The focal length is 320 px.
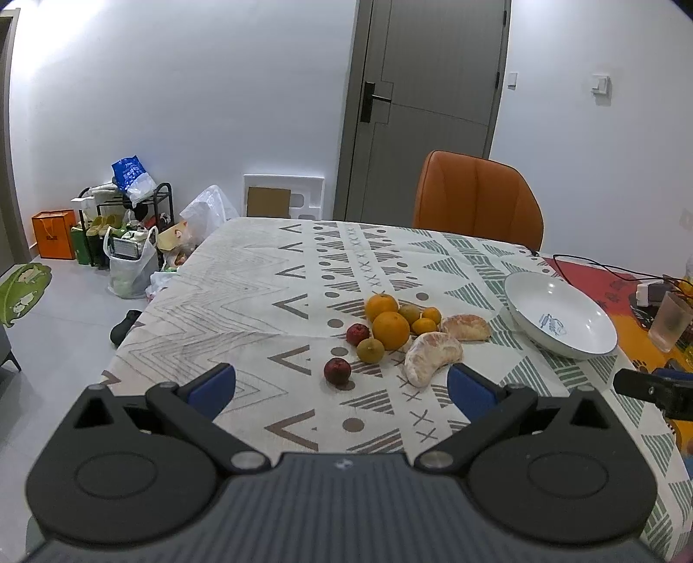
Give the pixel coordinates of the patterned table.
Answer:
(243,303)

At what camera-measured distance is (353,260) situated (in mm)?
522

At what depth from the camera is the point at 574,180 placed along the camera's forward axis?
1.043 m

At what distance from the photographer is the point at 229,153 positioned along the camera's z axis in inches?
64.94

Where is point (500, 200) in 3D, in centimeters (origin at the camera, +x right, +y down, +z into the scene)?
(50.6, -28.9, 92.7)

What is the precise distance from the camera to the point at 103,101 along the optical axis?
4.373ft

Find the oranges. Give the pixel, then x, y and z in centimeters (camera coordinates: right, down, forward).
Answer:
(391, 330), at (5.1, 4.4, 34.0)

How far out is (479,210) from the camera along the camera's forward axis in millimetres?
944

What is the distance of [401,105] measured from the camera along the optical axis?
156.8cm

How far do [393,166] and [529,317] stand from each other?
152.4 cm

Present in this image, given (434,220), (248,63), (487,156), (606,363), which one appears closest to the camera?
(606,363)

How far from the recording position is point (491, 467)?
5.4 cm

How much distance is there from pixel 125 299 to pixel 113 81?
4.504 feet

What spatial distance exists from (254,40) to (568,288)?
181.9 centimetres

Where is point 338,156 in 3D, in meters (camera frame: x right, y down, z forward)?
(-0.027, -0.752, 1.711)

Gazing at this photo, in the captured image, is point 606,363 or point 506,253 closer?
point 606,363

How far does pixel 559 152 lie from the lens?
1.110 m

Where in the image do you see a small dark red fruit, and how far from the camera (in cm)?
(337,370), 29.8 cm

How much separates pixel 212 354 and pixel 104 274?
1.979m

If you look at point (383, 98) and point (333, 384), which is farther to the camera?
point (383, 98)
